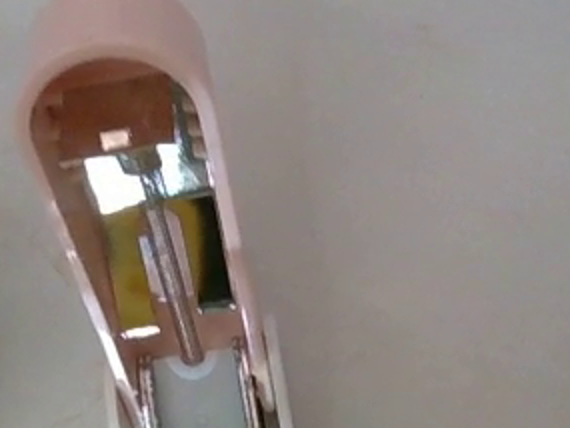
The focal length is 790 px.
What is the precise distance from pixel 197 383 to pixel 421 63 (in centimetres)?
8.4

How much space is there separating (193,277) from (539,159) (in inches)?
3.36

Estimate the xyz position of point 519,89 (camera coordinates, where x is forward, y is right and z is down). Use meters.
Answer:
(0.154, 0.043, -0.023)

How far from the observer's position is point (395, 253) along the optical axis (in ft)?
0.475

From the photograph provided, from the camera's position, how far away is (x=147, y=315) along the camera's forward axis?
92 mm

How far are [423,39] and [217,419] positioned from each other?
9.0 cm

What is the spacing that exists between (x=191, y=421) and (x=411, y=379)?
5.1cm

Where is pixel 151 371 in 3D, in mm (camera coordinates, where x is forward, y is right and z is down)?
(98, -17, 20)

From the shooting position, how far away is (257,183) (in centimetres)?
14.9

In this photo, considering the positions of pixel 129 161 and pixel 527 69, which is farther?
pixel 527 69

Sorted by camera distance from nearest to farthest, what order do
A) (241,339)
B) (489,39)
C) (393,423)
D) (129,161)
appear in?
(129,161) → (241,339) → (393,423) → (489,39)

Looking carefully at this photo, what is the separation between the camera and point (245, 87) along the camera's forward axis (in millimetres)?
155

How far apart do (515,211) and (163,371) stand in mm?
77

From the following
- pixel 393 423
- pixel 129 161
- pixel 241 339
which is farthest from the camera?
pixel 393 423

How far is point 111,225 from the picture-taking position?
82 mm

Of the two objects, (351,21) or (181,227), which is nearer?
(181,227)

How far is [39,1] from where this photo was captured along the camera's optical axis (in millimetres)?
161

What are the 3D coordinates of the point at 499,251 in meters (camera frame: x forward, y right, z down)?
(0.145, 0.038, 0.007)

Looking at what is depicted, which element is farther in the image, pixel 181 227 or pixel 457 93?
pixel 457 93

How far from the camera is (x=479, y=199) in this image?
14.8 cm

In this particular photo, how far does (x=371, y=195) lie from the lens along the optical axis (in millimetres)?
148

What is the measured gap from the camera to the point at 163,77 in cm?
7.3
